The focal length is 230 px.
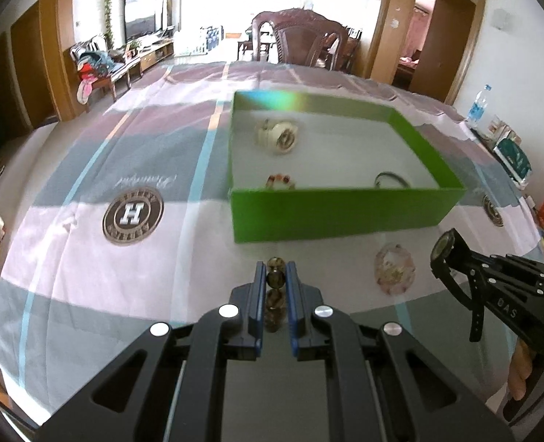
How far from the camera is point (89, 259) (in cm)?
18.1

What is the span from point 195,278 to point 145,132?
0.286 metres

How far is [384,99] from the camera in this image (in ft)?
1.787

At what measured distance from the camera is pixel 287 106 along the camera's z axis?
30.6cm

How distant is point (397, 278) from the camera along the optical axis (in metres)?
0.200

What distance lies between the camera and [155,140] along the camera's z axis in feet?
1.019

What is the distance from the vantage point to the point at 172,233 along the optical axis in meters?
0.216

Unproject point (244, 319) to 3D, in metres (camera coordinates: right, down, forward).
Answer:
(-0.010, 0.036, 0.076)

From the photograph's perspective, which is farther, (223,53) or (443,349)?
(223,53)

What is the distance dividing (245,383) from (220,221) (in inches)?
6.27

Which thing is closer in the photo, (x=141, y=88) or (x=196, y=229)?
(x=196, y=229)

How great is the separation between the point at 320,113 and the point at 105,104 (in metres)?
3.133

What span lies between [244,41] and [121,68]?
6.188ft

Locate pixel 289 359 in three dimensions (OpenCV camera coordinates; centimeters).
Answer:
(1.4, 11.2, 15.6)

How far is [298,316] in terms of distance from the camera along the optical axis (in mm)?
76

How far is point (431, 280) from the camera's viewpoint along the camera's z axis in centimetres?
20.6

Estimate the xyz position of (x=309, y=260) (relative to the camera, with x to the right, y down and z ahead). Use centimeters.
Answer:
(3.7, 3.8, 21.4)

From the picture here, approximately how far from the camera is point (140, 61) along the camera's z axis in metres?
2.403

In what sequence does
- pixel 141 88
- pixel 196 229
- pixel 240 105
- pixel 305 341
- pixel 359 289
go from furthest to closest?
pixel 141 88, pixel 240 105, pixel 196 229, pixel 359 289, pixel 305 341

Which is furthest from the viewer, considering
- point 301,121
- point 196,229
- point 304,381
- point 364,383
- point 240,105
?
point 301,121

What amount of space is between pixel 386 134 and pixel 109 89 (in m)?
3.694

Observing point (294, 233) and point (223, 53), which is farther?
point (223, 53)

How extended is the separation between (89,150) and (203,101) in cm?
25.1
